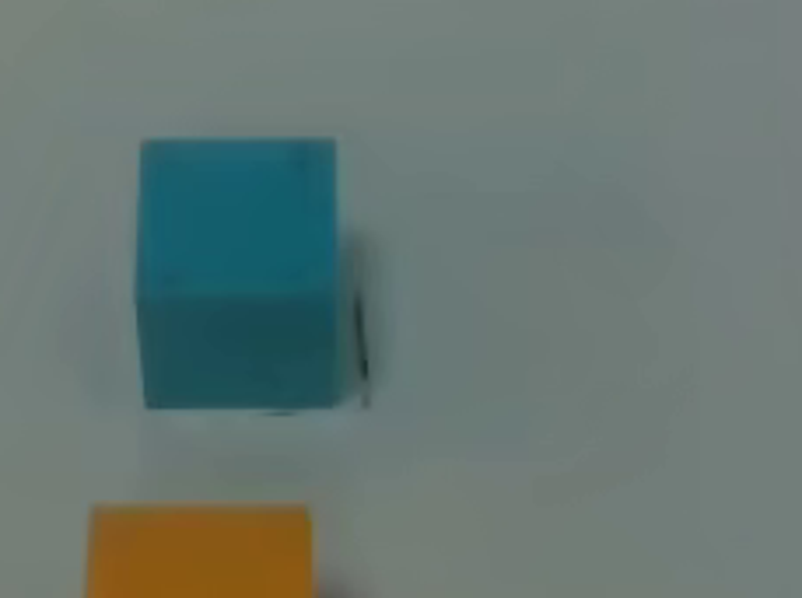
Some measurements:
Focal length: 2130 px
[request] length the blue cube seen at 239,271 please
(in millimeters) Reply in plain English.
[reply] About 55 millimeters.
